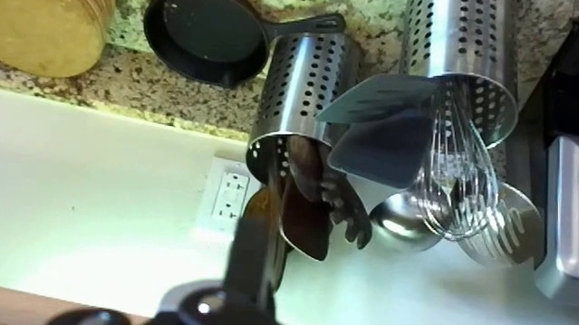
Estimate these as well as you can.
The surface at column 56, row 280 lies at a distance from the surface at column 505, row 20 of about 548 mm.
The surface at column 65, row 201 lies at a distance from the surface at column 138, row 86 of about 181 mm.
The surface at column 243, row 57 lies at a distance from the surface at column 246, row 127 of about 91 mm.
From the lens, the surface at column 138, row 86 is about 880 mm away.
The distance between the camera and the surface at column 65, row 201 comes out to 790 mm.
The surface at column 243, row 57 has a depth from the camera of 870 mm.
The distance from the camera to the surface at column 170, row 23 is 853 mm.
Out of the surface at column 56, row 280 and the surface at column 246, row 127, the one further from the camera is the surface at column 246, row 127.
